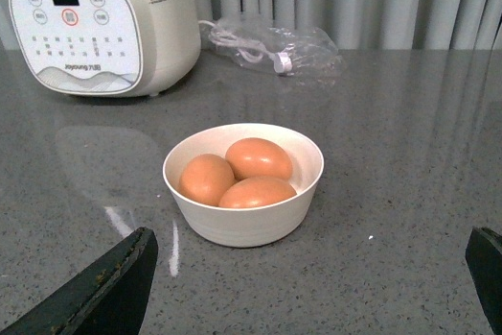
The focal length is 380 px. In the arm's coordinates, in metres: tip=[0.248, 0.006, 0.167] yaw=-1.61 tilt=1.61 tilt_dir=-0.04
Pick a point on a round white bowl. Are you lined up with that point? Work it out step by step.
Round white bowl: at (245, 210)
Where the gripper would land if it went straight down: below the image
Gap right in the image: about -0.028 m
Gap up in the image: about 0.115 m
Image right, in the arm's axes = (cos(yaw), sin(yaw)) = (cos(-1.61), sin(-1.61)) = (-0.039, -0.999)
Image up, in the arm's axes = (-sin(yaw), cos(yaw)) = (0.999, -0.039)
Move = gap right * image right + gap up * image up = -0.028 * (-0.039, -0.999) + 0.115 * (0.999, -0.039) = (0.116, 0.023) m
Goal = tip + move = (0.248, 0.006) + (0.116, 0.023) = (0.364, 0.029) m
Length of the move = sqrt(0.116^2 + 0.023^2) = 0.118 m
Lined up (within 0.02 m)? 0.118 >= 0.02, so no
